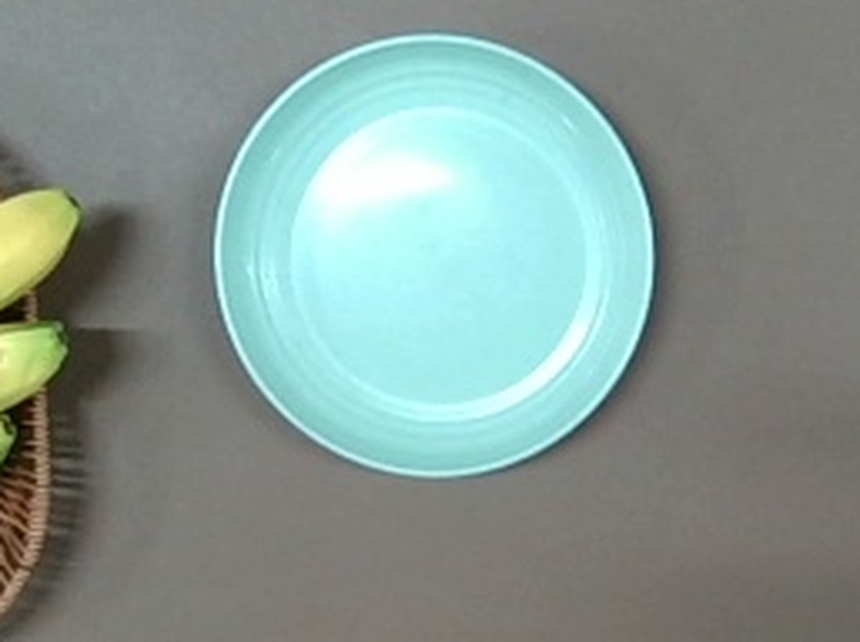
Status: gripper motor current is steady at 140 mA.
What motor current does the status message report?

140 mA

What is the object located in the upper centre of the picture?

It is a round, light turquoise plate.

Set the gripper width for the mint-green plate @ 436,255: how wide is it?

0.198 meters

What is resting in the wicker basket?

Yellow-green fruits that look like bananas are resting in the wicker basket.

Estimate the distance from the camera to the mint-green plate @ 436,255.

0.602 meters

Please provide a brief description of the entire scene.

An empty, round, turquoise plate rests on a plain grey surface, with light reflecting off its glossy interior. At the left edge, part of a brown wicker basket is visible, holding yellow-green fruits that resemble bananas.

